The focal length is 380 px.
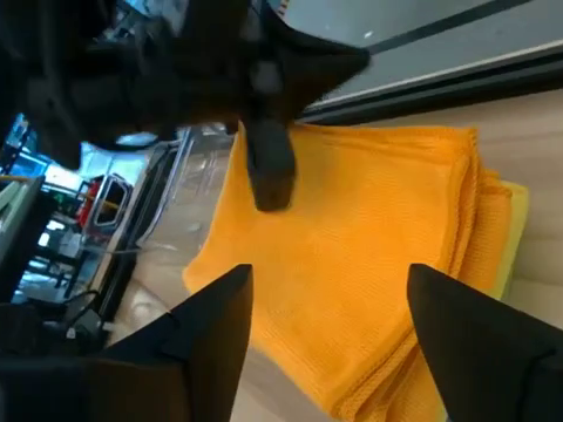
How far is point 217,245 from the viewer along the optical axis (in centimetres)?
30.1

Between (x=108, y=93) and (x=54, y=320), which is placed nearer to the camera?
(x=108, y=93)

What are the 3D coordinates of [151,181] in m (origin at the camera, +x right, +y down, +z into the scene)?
(-0.240, -0.056, 0.723)

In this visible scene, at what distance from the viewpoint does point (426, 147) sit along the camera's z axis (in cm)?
18.9

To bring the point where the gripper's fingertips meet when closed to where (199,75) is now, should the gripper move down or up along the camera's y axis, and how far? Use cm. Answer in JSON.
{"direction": "up", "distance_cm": 9.6}

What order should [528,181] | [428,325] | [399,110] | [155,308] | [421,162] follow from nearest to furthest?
[428,325] → [421,162] → [528,181] → [399,110] → [155,308]

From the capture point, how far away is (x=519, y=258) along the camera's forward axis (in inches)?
8.75

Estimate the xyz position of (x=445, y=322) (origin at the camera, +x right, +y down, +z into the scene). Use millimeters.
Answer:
(37, 25, 83)

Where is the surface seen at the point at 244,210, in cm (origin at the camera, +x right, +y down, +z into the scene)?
(-2.7, 0.0, 29.1)

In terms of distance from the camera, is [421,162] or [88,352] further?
[88,352]

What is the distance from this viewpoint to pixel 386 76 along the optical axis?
373mm

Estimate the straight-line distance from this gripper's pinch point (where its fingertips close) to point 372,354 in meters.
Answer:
0.080

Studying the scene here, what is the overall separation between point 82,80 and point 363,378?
0.203 metres

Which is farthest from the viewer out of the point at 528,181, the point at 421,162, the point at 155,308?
the point at 155,308

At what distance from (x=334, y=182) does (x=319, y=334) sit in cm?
9.1

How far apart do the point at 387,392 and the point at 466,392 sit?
4.11 inches

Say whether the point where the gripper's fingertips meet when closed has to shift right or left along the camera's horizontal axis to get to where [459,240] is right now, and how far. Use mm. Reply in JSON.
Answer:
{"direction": "right", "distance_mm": 67}

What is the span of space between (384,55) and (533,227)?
0.808 ft

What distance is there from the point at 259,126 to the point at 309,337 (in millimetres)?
123

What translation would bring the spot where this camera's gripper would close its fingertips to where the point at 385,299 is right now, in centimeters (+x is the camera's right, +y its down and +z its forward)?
(3.4, 2.4, 7.5)

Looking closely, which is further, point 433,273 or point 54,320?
point 54,320

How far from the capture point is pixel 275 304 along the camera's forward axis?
22.8 cm

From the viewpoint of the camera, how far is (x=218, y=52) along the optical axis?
210 millimetres

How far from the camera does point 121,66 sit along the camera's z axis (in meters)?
0.210

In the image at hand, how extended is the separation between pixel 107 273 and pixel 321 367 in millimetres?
610

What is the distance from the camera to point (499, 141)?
261 millimetres

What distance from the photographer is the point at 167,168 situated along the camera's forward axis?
71.7 cm
